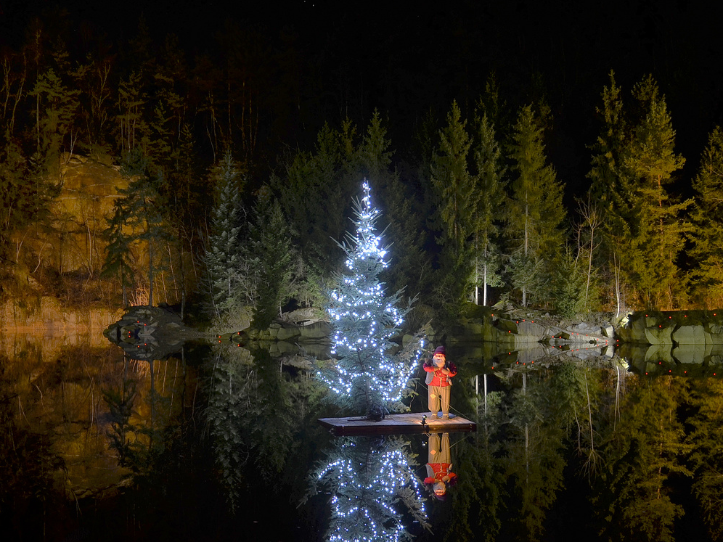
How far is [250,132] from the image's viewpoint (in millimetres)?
65608

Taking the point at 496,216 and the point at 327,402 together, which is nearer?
the point at 327,402

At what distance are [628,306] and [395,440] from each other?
38.8 metres

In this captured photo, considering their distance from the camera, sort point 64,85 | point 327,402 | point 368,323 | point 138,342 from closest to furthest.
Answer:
point 327,402 → point 368,323 → point 138,342 → point 64,85

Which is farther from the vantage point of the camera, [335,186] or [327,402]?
[335,186]

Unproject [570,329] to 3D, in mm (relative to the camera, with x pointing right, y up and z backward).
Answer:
(11036, -3198, -50460)

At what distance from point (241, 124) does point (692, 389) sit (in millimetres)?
45707

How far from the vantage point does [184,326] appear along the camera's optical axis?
175 feet

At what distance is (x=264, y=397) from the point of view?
22.4 metres

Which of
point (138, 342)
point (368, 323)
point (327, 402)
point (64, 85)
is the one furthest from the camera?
point (64, 85)

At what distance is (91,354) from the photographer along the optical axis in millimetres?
38234

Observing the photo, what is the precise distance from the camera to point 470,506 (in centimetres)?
1082

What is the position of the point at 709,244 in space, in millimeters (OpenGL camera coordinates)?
(17607, 1316, -49429)

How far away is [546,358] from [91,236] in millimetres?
33338

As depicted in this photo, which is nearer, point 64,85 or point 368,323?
point 368,323

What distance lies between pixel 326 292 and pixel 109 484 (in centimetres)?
3853

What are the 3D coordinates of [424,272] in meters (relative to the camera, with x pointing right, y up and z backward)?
(3.39, -0.10, -51.26)

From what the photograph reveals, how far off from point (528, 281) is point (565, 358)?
14.5 metres

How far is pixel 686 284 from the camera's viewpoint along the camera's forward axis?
50.0 meters

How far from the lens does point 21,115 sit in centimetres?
6245

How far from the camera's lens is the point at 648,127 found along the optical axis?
2016 inches

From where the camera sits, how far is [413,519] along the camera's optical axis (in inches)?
401

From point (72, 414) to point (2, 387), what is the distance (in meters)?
6.31
